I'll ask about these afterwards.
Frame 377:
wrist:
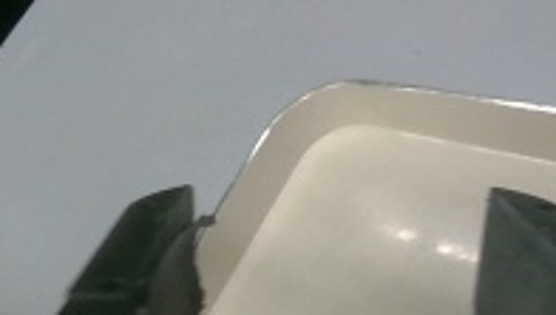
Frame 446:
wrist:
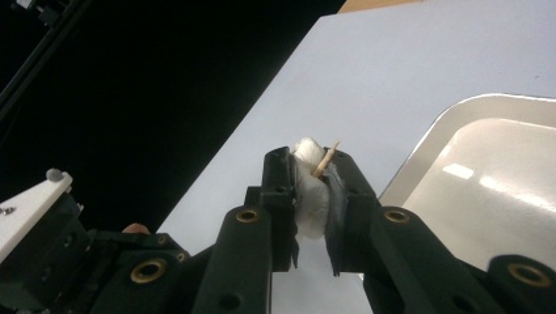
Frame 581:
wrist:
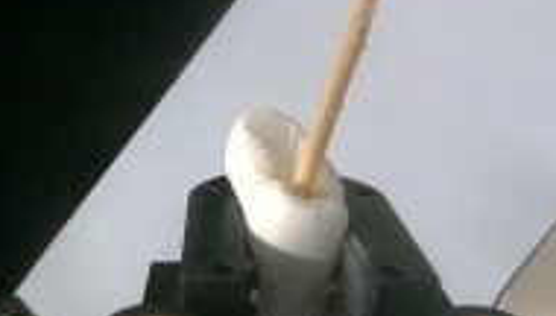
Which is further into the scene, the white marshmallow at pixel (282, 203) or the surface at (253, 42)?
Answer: the surface at (253, 42)
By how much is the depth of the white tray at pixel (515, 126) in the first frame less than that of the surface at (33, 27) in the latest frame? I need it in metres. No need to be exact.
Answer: 0.73 m
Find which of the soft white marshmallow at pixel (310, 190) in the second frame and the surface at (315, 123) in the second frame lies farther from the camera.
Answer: the surface at (315, 123) in the second frame
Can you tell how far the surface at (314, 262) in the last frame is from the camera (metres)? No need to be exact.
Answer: 0.09 m
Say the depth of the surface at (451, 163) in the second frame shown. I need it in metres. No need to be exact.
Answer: 0.20 m
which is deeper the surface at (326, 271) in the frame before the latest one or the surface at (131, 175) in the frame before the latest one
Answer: the surface at (131, 175) in the frame before the latest one
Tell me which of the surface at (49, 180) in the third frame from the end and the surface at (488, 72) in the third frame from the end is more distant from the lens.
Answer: the surface at (49, 180) in the third frame from the end
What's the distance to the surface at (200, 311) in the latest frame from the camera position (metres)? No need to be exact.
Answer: 0.08 m
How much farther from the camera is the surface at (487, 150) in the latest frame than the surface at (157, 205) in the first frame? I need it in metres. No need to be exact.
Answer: 0.14 m
